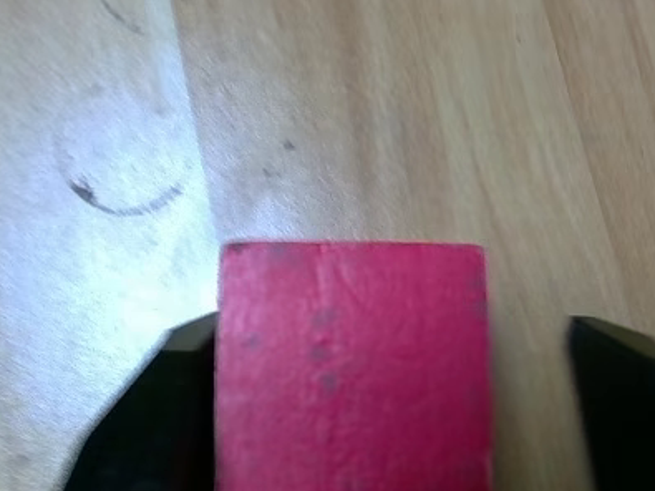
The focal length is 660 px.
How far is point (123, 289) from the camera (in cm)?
13.5
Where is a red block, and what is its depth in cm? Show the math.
Location: (354, 380)
Edge pixels: (216, 380), (490, 380)
Apparent size = 490 - 216 = 274 px
Physical size ~ 4.0 cm
Distance = focal length * physical size / apparent size = 660 * 4.0 / 274 = 9.6 cm
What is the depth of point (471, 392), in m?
0.10
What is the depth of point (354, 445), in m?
0.09
